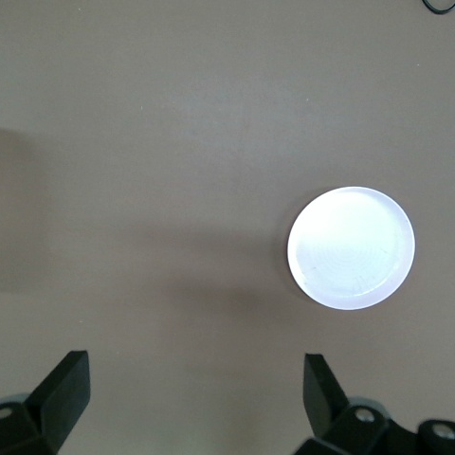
* **remaining stroke from the fingertips to the white plate seen at (351, 245):** 15 in
* **TCP lateral offset to the white plate seen at (351, 245):** Right 8 in
